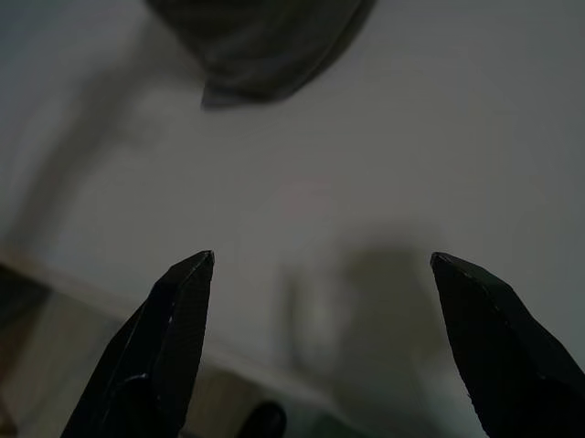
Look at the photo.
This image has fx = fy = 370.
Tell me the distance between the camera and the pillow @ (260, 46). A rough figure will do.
26 cm.
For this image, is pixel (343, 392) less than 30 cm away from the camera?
Yes.
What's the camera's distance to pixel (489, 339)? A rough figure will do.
8 cm.
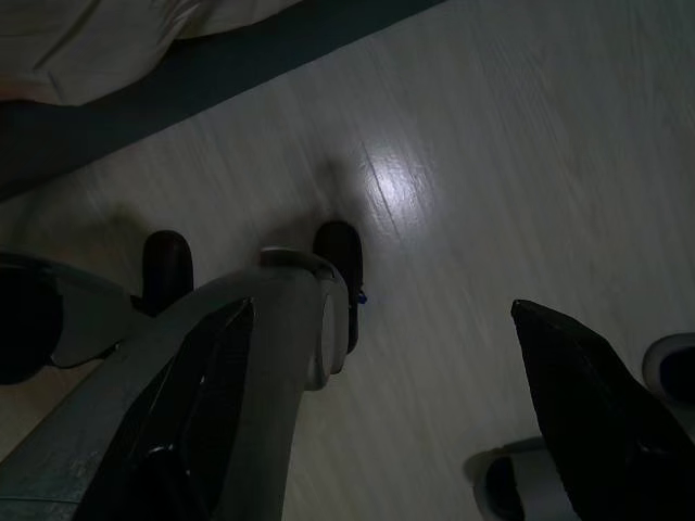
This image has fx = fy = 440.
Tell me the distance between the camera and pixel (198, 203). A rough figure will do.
63 cm.
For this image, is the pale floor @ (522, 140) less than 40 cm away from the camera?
No.
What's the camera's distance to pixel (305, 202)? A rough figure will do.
64 cm.
